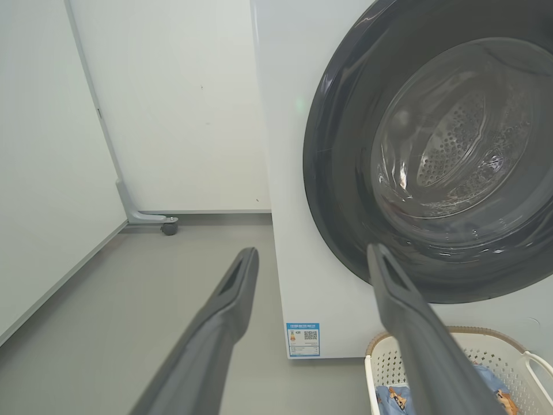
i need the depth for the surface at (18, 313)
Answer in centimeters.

That's 71.5 cm.

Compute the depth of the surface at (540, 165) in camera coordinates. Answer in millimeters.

Estimated at 390 mm.

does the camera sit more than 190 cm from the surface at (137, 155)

Nope

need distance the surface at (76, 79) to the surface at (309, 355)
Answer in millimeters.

The distance is about 1000 mm.

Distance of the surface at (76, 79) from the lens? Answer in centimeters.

Its depth is about 89.1 cm.

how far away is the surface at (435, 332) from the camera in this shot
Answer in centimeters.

Around 6.8 cm.

